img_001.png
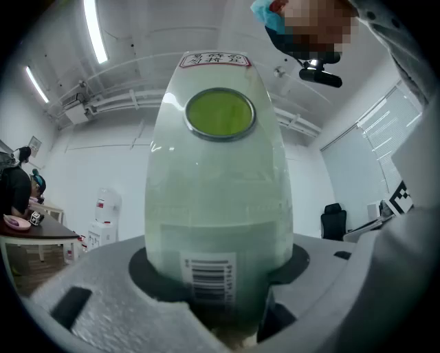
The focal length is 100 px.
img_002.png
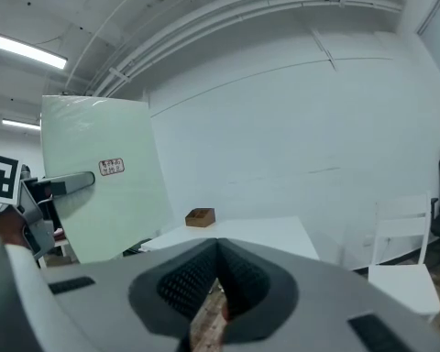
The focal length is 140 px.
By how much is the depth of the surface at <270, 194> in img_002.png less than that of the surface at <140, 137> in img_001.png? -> 0.31 meters
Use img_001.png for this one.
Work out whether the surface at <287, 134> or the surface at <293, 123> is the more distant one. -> the surface at <287, 134>
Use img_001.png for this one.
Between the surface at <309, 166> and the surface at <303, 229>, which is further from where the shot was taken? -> the surface at <309, 166>
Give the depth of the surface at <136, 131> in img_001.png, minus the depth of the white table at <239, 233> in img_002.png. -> 0.69 meters
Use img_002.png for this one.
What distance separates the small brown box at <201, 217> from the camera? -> 1.06 meters
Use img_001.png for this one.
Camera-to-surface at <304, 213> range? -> 1.50 meters
